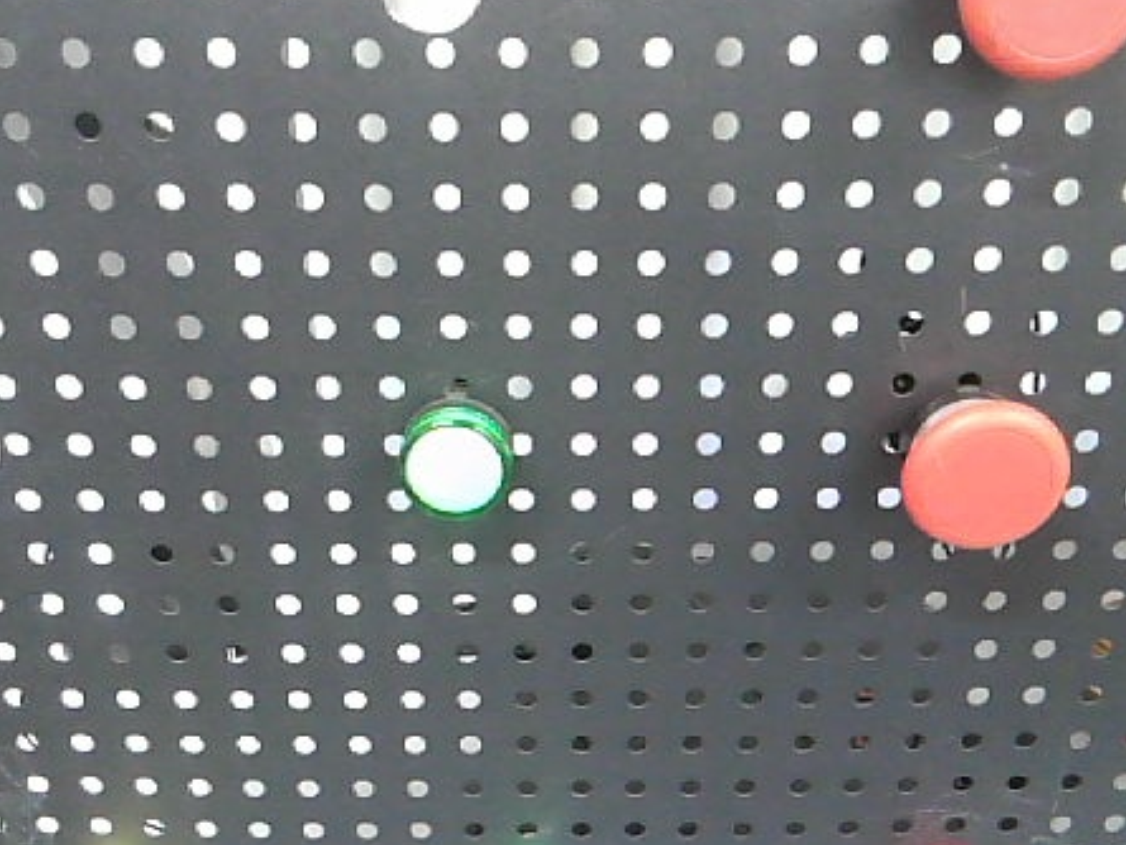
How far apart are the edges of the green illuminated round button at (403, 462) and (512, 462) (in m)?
0.026
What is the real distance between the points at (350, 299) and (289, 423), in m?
0.036
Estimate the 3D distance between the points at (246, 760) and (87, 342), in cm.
12.9
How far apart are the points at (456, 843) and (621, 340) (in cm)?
16.4
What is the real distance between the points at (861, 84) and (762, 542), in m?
0.115
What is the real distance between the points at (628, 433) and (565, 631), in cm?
6.1
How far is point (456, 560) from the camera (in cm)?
33.0
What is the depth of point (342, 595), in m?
0.333
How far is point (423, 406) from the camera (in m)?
0.309
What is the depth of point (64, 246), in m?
0.293
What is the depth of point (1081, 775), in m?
0.365
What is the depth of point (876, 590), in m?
0.332
